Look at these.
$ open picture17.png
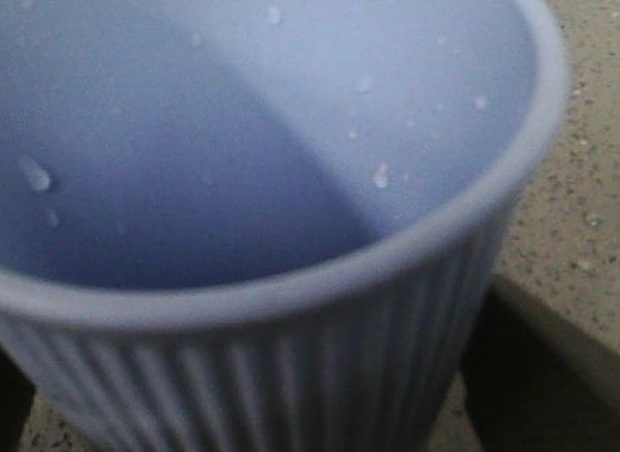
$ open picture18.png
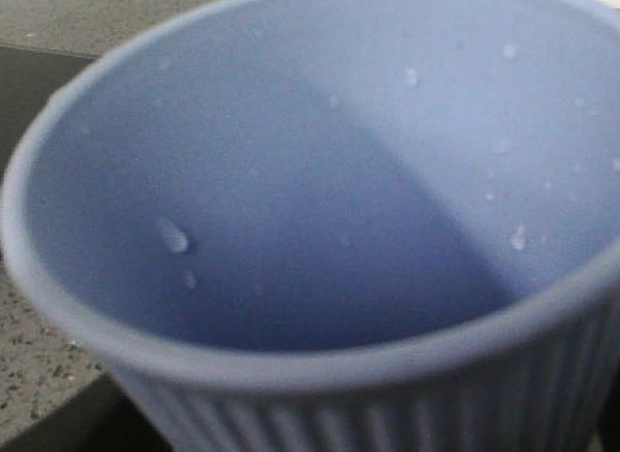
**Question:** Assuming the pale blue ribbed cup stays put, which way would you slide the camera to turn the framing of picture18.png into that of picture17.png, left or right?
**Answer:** Right

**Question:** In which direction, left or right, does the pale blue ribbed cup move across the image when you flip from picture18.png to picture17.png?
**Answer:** Left

